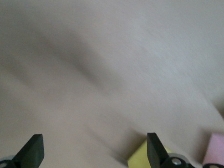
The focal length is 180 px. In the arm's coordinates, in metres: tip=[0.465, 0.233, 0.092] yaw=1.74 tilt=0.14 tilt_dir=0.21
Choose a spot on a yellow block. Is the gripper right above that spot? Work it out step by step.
Yellow block: pixel (137, 165)
Where the gripper would land: (98, 95)
Error right in the picture ≈ 0.057 m
Error up in the picture ≈ -0.102 m
Picture right, in the arm's axes = (cos(yaw), sin(yaw)) = (cos(1.74), sin(1.74)) = (-0.168, 0.986)
Picture up, in the arm's axes = (-sin(yaw), cos(yaw)) = (-0.986, -0.168)
Move = error right × picture right + error up × picture up = 0.057 × (-0.168, 0.986) + (-0.102) × (-0.986, -0.168) = (0.091, 0.073) m
Target = tip + move = (0.465, 0.233) + (0.091, 0.073) = (0.556, 0.306) m
Distance to move = √(0.091² + 0.073²) = 0.117 m
Lined up (within 0.02 m)? 0.117 ≥ 0.02, so no
